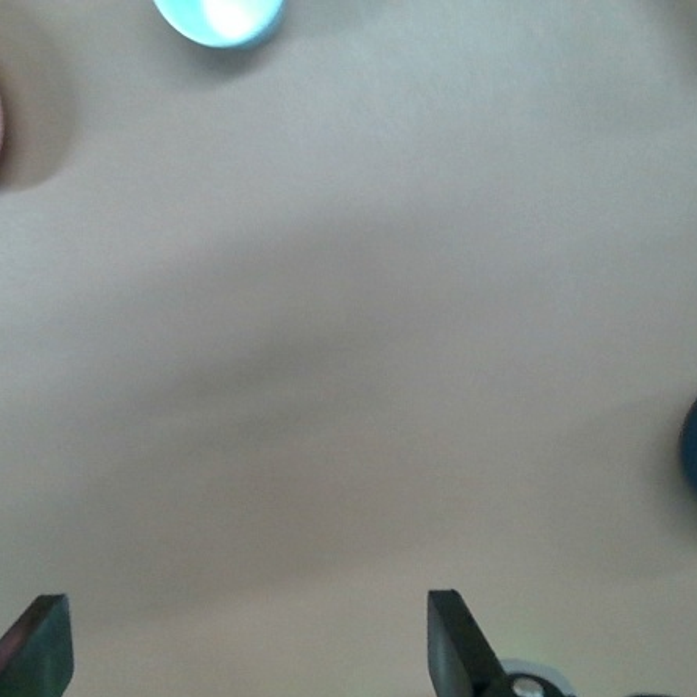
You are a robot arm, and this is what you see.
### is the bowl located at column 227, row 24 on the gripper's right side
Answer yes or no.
no

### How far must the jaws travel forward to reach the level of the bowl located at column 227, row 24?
10.0 inches

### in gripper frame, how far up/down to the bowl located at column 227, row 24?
10.2 inches up

